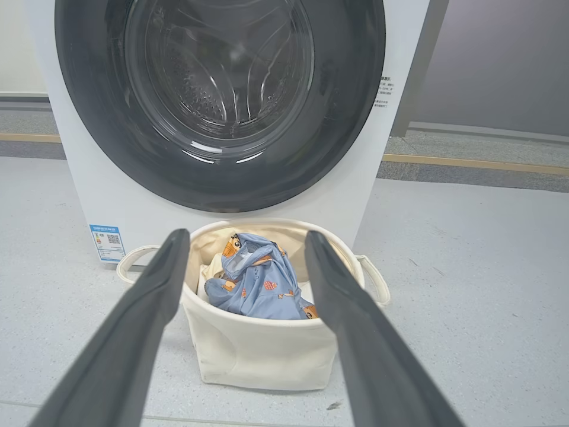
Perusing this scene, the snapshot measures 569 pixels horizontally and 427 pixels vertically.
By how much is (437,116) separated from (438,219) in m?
0.701

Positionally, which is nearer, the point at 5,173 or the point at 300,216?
the point at 300,216

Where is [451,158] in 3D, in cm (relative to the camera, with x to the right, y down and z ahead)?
(70.4, -23.5, 128.6)

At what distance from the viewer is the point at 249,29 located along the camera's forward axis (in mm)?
434

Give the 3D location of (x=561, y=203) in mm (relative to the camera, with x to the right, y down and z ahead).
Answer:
(1159, -41, 1277)

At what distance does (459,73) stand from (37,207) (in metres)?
1.841

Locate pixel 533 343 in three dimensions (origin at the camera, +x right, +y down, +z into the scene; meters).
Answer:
(0.563, 0.295, 0.691)

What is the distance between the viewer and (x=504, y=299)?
2.604 ft

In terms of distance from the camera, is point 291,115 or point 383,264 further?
point 383,264

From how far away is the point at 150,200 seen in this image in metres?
0.591

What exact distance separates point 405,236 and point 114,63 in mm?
904

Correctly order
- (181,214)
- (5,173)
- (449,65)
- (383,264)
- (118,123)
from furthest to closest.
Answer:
1. (449,65)
2. (5,173)
3. (383,264)
4. (181,214)
5. (118,123)

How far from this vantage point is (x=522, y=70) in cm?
139.4

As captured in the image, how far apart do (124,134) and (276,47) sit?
0.291m

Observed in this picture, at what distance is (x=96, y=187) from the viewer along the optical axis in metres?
0.569

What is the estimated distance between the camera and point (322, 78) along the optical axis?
17.56 inches

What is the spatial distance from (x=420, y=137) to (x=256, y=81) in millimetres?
1164

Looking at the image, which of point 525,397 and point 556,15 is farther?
point 556,15

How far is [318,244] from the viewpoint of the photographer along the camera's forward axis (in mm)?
90

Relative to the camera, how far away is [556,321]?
0.752m

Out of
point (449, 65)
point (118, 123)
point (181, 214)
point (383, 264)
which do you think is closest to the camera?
point (118, 123)

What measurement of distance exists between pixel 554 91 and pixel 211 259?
182.8 centimetres

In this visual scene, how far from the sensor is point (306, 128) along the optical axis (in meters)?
0.492
